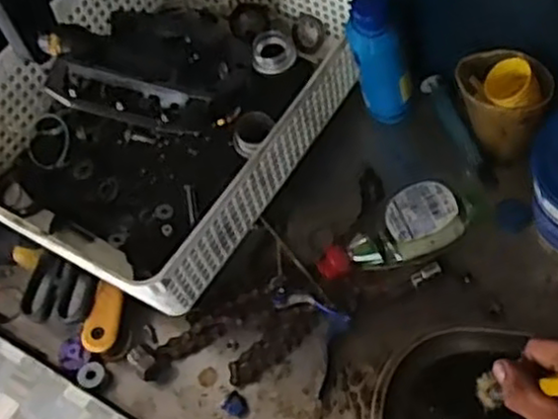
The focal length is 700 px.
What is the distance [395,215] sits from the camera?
60.8 centimetres

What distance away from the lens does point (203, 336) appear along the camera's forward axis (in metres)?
0.642

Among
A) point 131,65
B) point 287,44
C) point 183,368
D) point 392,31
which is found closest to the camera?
point 131,65

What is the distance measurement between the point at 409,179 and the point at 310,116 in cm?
10.8

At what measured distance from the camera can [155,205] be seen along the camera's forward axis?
2.178 ft

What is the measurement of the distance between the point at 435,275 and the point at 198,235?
0.202 m

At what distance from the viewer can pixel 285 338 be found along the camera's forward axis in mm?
624

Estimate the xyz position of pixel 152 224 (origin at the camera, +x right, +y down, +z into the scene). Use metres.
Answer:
(-0.105, 0.016, 0.649)

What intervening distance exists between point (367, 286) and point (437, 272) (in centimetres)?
6.9

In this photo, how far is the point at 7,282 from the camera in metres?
0.733

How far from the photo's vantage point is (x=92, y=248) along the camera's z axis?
64.7cm

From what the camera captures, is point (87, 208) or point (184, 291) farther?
point (87, 208)

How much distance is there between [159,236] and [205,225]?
87 millimetres

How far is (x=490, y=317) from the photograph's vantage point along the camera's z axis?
57.9 cm

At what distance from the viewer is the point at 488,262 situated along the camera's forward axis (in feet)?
1.964

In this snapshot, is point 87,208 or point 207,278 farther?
point 87,208

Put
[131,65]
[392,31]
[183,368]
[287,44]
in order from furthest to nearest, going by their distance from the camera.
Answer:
1. [287,44]
2. [183,368]
3. [392,31]
4. [131,65]

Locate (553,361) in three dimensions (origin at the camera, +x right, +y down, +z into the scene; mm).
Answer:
(179, 99, 430)

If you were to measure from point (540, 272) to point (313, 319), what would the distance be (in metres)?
0.205

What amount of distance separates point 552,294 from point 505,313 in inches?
1.74

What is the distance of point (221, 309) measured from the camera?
2.112 feet

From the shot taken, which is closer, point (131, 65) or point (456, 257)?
point (131, 65)

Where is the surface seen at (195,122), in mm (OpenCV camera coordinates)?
(-43, -47, 414)
